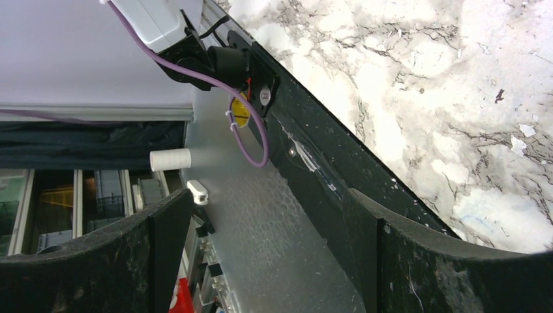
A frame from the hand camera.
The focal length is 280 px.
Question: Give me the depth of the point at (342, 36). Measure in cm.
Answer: 29 centimetres

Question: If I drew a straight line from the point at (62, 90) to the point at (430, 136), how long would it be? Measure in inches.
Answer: 29 inches

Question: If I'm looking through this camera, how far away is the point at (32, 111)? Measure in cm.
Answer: 61 centimetres

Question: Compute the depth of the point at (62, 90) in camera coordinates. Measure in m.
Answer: 0.62 metres

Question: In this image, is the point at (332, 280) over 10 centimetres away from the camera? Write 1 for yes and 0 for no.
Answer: 1

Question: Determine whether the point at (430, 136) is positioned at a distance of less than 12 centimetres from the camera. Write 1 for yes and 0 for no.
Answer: 0

